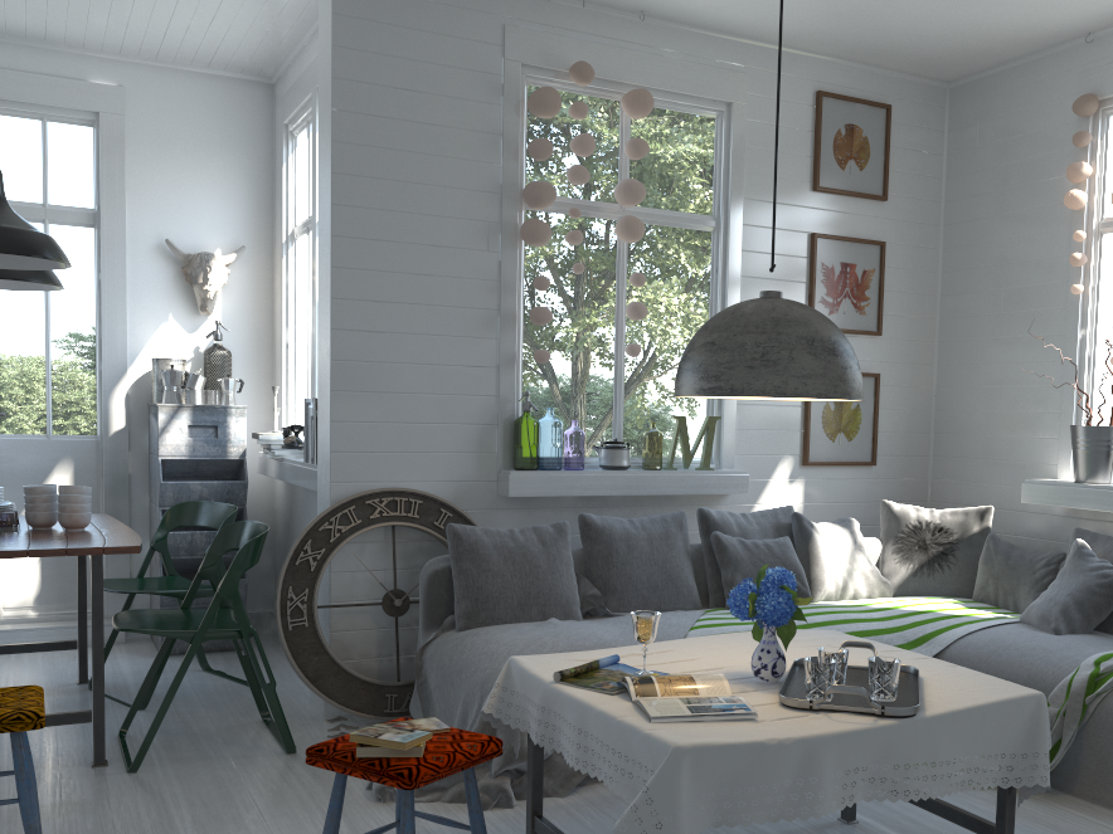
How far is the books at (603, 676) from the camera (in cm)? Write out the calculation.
Endpoints: (553, 678), (666, 673)
True size ≈ 34.5 cm
Apparent size = √((666 − 553)² + (678 − 673)²) = 113 px
Focal length ≈ 1120 px
Depth = focal length × true size ÷ apparent size = 1120 × 34.5 ÷ 113 = 341.9 cm
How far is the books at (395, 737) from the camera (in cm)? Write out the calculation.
Endpoints: (349, 732), (425, 742)
True size ≈ 21.6 cm
Apparent size = √((425 − 349)² + (742 − 732)²) = 77 px
Depth = focal length × true size ÷ apparent size = 1120 × 21.6 ÷ 77 = 314.2 cm
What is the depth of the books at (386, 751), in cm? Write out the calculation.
Endpoints: (355, 752), (425, 750)
True size ≈ 19.6 cm
Apparent size = √((425 − 355)² + (752 − 750)²) = 70 px
Depth = focal length × true size ÷ apparent size = 1120 × 19.6 ÷ 70 = 313.6 cm
